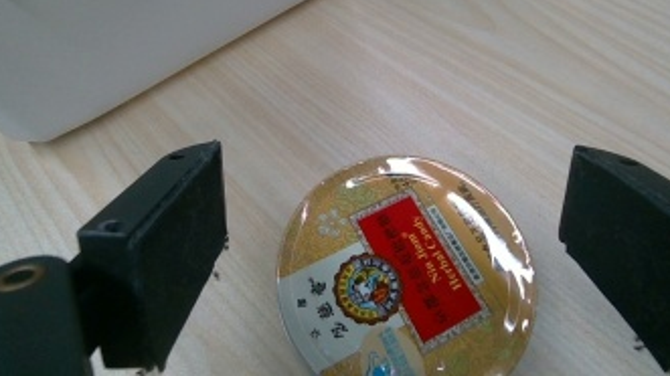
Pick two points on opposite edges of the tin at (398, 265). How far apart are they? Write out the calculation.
True span ≈ 6.8 cm
Opposite edges: (278, 265), (531, 265)
Span in pixels = 531 - 278 = 253 px
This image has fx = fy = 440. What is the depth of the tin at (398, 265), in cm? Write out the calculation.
Depth = focal length × true span / span in pixels = 440 × 6.8 / 253 = 11.8 cm
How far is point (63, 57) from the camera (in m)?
0.140
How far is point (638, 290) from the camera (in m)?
0.076
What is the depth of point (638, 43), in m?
0.199
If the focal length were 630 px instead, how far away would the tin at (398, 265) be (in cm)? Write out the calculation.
Depth = focal length × true span / span in pixels = 630 × 6.8 / 253 = 16.9 cm
